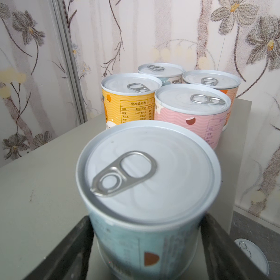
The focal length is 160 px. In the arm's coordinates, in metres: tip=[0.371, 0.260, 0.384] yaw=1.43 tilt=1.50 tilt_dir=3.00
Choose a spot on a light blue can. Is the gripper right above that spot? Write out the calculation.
Light blue can: pixel (147, 184)
Going straight down, the gripper lands at: (144, 225)
Gap right in the picture: about 0.000 m
Gap up in the picture: about -0.003 m
Picture right, in the arm's axes = (cos(yaw), sin(yaw)) = (cos(1.43), sin(1.43)) = (0.140, 0.990)
Picture up, in the arm's axes = (-sin(yaw), cos(yaw)) = (-0.990, 0.140)
Move = gap right * picture right + gap up * picture up = 0.000 * (0.140, 0.990) + (-0.003) * (-0.990, 0.140) = (0.003, 0.000) m
New position = tip + move = (0.371, 0.260) + (0.003, 0.000) = (0.374, 0.260) m
Length of the move = sqrt(0.003^2 + 0.000^2) = 0.003 m
Lined up (within 0.02 m)? 0.003 < 0.02, so yes
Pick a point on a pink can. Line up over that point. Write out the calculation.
Pink can: pixel (190, 113)
Going straight down, the gripper lands at: (144, 225)
Gap right in the picture: about 0.039 m
Gap up in the picture: about 0.069 m
Picture right, in the arm's axes = (cos(yaw), sin(yaw)) = (cos(1.43), sin(1.43)) = (0.140, 0.990)
Picture up, in the arm's axes = (-sin(yaw), cos(yaw)) = (-0.990, 0.140)
Move = gap right * picture right + gap up * picture up = 0.039 * (0.140, 0.990) + 0.069 * (-0.990, 0.140) = (-0.063, 0.048) m
New position = tip + move = (0.371, 0.260) + (-0.063, 0.048) = (0.308, 0.308) m
Length of the move = sqrt((-0.063)^2 + 0.048^2) = 0.079 m
Lined up to begin with (within 0.02 m)? 0.079 >= 0.02, so no
